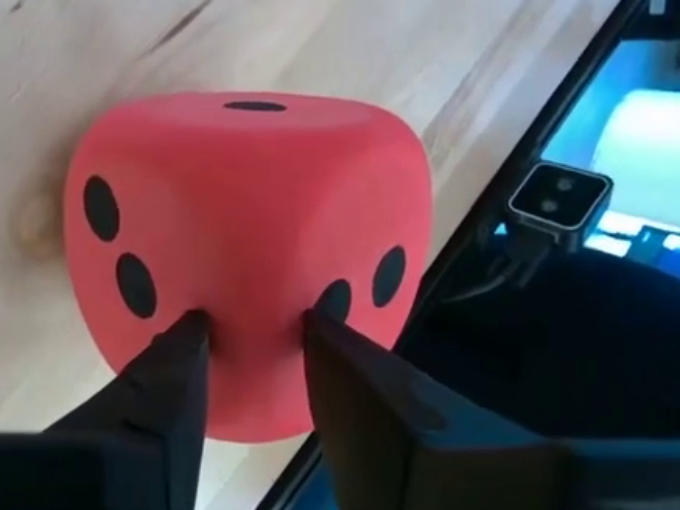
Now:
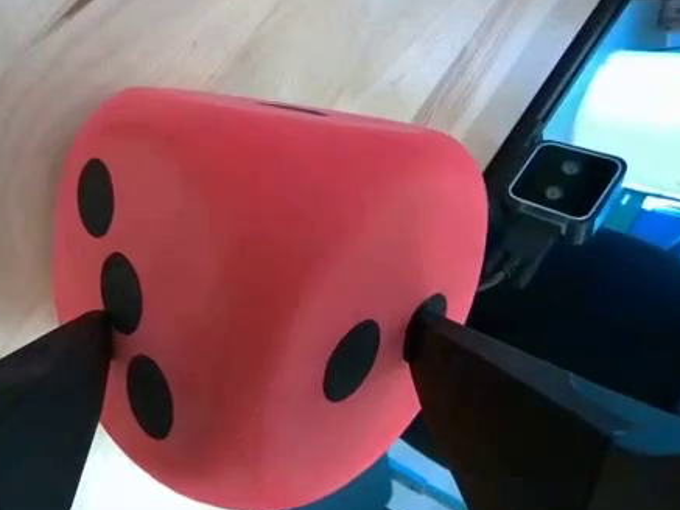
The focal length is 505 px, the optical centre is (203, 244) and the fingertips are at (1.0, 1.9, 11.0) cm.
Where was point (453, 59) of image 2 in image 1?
[456, 87]
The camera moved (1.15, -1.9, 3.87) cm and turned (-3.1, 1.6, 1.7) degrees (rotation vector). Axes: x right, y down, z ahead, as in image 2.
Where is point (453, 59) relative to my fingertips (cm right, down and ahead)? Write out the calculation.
Match in image 1: (456, 87)
Lens distortion: small
With the camera's turn undone = (456, 87) rotated by (3.1, -1.6, -1.7) degrees = (438, 52)
Parallax in x = 438 - 453 = -15 px
Pixels from centre = 438 - 203 = 235 px
Depth = (focal length * move right - pixels from centre * move ahead) / parallax = (505 * 1.15 - 235 * 3.87) / (-15) = (580.75 - 909.45) / (-15) = -328.7 / (-15) = 21.9 cm
Right of the camera ≈ 11.0 cm
Down from the camera ≈ -8.1 cm
From the fingertips = (right, down, depth) - fingertips = (11.0, -8.1, 21.9) - (1.0, 1.9, 11.0) = (10.0, -10.0, 10.9) cm
Between the fingers? no
